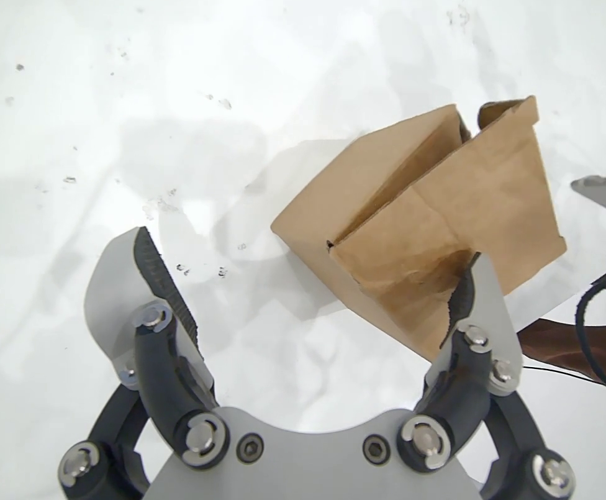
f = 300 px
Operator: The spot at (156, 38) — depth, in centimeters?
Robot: 13.9 cm.
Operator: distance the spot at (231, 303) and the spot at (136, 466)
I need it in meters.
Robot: 0.103 m.
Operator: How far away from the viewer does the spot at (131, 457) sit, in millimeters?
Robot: 76 mm.
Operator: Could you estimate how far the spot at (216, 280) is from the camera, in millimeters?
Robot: 170 mm.
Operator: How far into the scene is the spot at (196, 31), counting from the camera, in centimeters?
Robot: 14.5 cm.
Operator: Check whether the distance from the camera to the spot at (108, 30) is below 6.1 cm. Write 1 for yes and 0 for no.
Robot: 0
